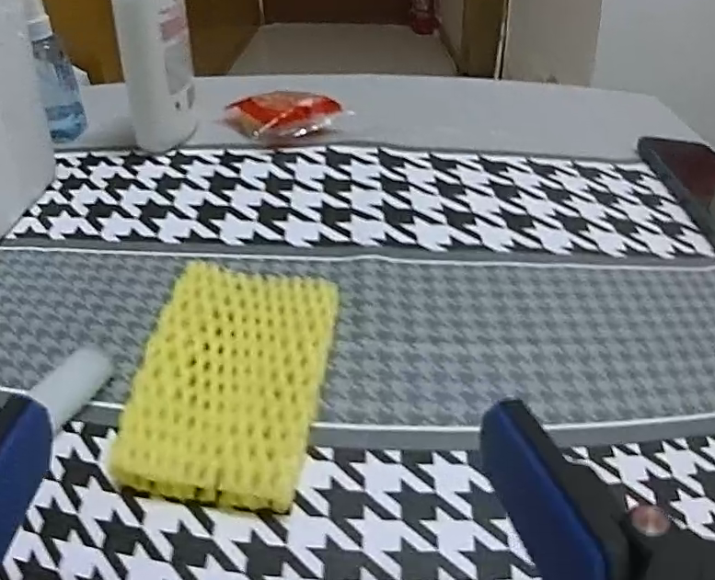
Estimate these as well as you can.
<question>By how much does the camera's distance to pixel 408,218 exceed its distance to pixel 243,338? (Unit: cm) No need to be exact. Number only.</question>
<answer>10</answer>
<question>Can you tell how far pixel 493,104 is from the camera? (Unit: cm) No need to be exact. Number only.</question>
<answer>47</answer>
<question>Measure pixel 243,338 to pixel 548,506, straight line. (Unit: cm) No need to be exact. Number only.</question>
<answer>16</answer>
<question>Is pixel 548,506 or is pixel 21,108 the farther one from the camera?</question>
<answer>pixel 21,108</answer>
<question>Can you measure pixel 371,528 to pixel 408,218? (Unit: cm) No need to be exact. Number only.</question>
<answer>19</answer>
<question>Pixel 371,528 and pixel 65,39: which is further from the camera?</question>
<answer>pixel 65,39</answer>
